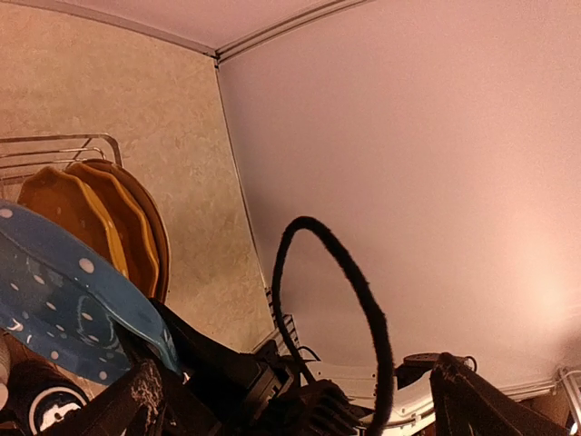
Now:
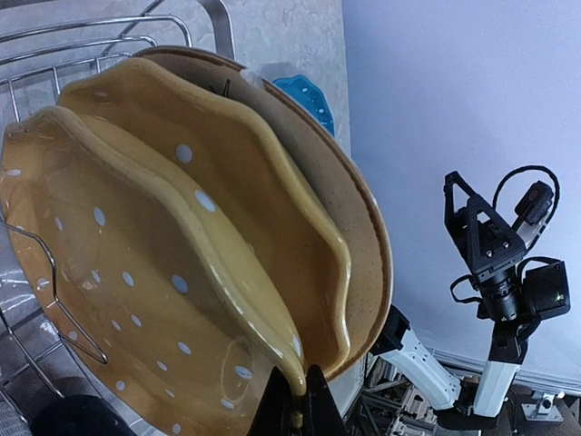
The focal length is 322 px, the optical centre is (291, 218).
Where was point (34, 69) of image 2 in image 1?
[31, 171]
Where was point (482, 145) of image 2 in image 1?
[352, 207]
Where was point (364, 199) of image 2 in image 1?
[147, 196]
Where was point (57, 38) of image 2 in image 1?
[42, 157]
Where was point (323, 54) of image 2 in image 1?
[212, 165]
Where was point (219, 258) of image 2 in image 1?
[91, 201]
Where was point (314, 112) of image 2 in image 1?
hidden
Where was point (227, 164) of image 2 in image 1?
[106, 193]
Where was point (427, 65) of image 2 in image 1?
[297, 158]
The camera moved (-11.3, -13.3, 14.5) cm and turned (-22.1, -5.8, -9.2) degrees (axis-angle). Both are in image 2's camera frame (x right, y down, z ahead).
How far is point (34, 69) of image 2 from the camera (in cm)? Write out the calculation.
Same point in image 1: (31, 171)
Lens distortion: too large to triangulate
Depth ≈ 14.7 cm
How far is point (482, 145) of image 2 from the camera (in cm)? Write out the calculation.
Same point in image 1: (352, 207)
Lens distortion: too large to triangulate
Depth ≈ 50.1 cm
